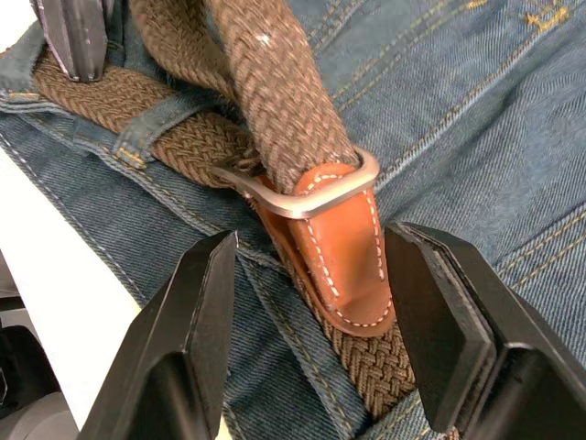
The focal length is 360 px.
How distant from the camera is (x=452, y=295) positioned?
0.064 metres

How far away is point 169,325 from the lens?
0.207 feet

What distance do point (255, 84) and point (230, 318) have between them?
0.196 ft

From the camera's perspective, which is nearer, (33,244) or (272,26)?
(272,26)

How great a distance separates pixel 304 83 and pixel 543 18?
11.9 cm

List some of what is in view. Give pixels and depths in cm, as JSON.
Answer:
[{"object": "silver rectangular buckle", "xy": [307, 192], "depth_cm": 9.3}]

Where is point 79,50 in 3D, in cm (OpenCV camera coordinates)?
(-8.3, -6.4, 13.8)

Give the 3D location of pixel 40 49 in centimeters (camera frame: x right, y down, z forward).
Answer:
(-10.8, -7.1, 15.2)

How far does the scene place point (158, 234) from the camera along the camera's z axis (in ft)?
0.456

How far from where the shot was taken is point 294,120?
9.6 centimetres

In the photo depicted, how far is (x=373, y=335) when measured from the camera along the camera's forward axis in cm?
10.1

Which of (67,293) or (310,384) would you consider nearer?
(310,384)

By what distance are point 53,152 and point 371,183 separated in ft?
0.466

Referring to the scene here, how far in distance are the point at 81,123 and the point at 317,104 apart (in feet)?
0.357

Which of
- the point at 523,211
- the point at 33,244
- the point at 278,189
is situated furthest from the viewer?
the point at 33,244

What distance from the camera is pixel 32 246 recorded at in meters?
0.155

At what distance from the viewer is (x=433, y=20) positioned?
152 millimetres

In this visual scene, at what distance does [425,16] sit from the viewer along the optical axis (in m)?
0.153
